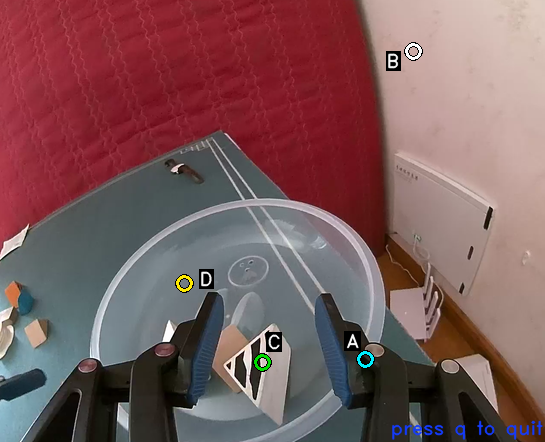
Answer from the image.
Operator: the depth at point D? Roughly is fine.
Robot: ~237 mm
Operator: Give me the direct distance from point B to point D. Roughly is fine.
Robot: ~745 mm
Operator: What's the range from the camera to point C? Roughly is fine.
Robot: ~129 mm
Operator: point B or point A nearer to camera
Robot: point A
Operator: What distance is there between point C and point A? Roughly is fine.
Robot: ~74 mm
